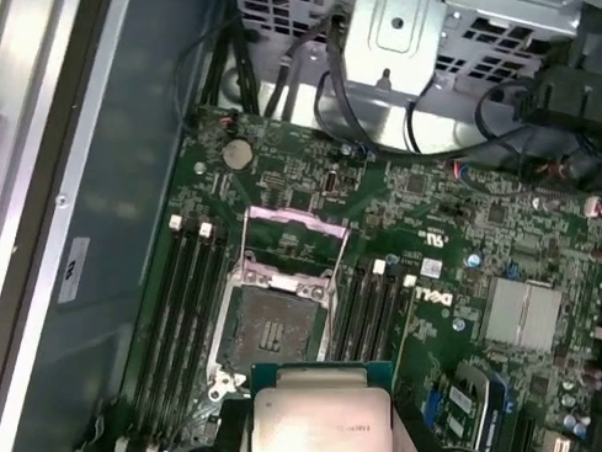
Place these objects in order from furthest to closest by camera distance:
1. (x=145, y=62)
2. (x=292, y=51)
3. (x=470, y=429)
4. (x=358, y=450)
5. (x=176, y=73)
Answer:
(x=292, y=51) → (x=176, y=73) → (x=470, y=429) → (x=145, y=62) → (x=358, y=450)

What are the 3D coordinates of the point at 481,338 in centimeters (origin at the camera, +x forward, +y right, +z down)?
(32.8, 12.1, 7.5)

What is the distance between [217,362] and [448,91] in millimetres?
250

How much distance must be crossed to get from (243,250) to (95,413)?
13.8cm

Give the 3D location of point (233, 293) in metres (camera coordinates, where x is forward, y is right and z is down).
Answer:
(0.328, -0.045, 0.045)

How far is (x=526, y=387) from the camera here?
0.329m

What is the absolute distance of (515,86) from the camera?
348 millimetres

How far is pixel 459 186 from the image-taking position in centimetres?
33.5

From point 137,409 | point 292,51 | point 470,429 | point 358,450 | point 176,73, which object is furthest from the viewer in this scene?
point 292,51

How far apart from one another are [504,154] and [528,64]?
6.6cm

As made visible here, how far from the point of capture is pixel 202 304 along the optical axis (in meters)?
0.327

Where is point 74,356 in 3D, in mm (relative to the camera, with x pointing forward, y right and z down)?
(246, -115, 66)

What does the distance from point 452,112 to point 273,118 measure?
129 mm

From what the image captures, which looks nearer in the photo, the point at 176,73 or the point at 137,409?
the point at 176,73

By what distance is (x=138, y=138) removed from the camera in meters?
0.257

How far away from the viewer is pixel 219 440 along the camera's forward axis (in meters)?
0.124

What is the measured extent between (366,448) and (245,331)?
186 mm

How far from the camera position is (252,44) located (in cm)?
35.8

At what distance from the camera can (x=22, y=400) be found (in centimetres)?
18.0

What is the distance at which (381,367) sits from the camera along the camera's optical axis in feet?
0.523

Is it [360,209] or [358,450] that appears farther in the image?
[360,209]

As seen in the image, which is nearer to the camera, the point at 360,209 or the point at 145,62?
the point at 145,62

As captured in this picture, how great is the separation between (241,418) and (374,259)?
0.209 metres
